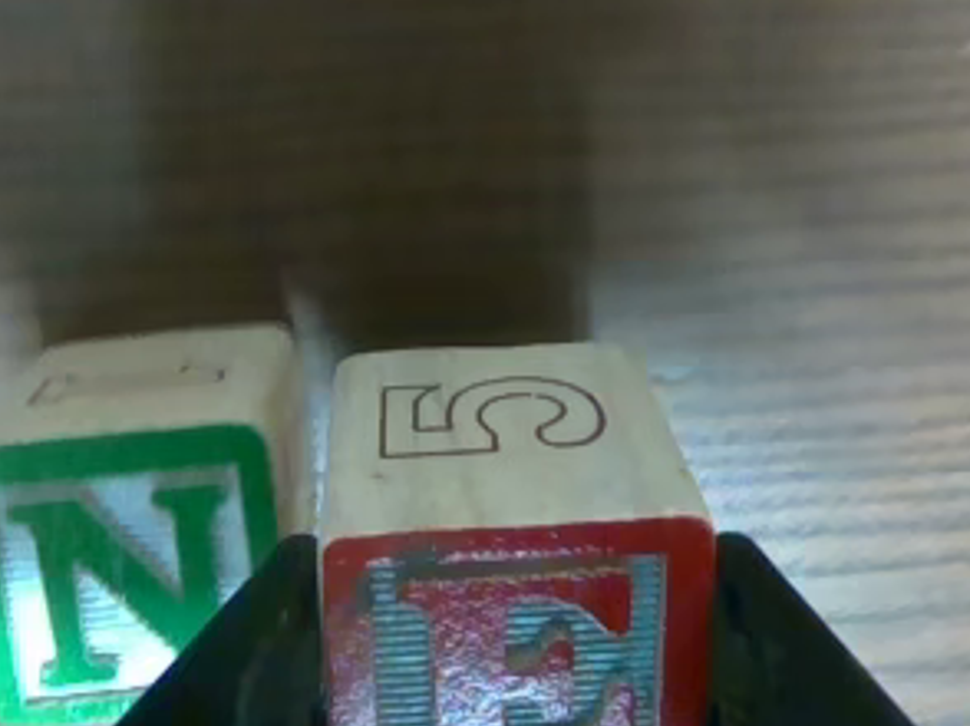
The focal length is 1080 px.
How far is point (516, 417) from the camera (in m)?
0.095
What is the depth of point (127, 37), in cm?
11.9
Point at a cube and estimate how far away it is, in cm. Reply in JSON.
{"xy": [513, 516], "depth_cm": 8.0}
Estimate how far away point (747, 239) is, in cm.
13.0
